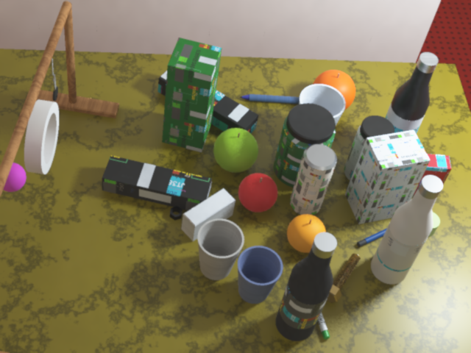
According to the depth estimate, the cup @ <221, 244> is 1.29 m from the camera.
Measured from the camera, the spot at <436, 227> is 1.37 m away.
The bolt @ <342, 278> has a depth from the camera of 1.29 m.
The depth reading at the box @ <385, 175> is 1.28 m.
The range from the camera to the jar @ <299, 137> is 1.31 m.
